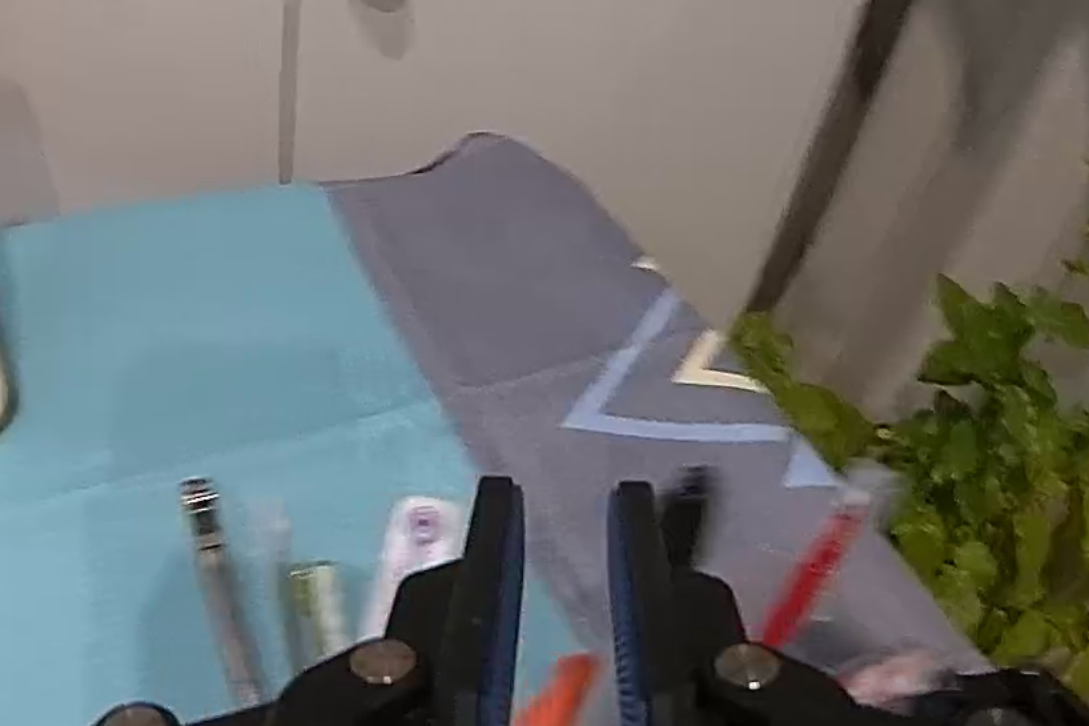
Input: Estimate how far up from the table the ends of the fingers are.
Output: About 6.1 in
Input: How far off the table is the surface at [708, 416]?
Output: About 0.0 in
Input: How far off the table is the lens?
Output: About 10.3 in
